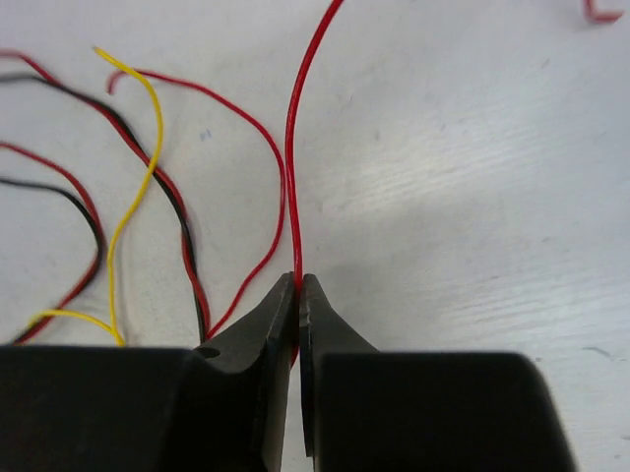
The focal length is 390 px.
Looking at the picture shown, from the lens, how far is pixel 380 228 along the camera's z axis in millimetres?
191

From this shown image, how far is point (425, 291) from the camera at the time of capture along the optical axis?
189 mm

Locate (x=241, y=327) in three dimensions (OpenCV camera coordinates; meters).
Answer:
(-0.018, 0.021, 0.093)

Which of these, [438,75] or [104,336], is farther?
[104,336]

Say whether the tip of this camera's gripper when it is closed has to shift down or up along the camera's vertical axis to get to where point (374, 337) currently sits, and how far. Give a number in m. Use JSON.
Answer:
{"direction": "down", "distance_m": 0.033}

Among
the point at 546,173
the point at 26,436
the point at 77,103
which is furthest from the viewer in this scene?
the point at 77,103

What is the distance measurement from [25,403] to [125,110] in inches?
8.74

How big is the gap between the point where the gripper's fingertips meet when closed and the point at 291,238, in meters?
0.056

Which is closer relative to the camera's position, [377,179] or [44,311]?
[377,179]

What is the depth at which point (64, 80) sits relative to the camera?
22.5 centimetres

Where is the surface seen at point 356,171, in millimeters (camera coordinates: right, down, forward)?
(21, -35, 191)

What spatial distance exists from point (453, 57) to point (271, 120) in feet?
0.301

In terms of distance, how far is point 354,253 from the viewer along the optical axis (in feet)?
0.641

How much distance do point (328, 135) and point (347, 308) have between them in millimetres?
88

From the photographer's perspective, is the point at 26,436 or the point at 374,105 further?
the point at 374,105

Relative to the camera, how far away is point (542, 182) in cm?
17.3

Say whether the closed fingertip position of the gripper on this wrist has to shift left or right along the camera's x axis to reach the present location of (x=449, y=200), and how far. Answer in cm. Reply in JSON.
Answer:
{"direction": "right", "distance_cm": 7.0}

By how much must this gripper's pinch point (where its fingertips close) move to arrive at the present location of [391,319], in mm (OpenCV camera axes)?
(45, 22, 45)

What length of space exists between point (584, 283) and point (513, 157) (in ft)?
0.215

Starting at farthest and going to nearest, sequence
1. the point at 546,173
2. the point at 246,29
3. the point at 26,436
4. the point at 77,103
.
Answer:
the point at 77,103 → the point at 246,29 → the point at 546,173 → the point at 26,436

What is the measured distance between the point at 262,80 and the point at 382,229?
0.098 meters

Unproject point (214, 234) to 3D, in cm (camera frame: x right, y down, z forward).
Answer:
(-5.6, -0.4, 21.2)

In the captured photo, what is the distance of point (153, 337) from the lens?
0.228m

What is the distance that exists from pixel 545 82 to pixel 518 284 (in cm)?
9.2

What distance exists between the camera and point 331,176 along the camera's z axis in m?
0.194

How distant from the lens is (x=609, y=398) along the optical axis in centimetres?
17.5

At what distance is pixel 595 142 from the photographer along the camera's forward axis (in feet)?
0.546
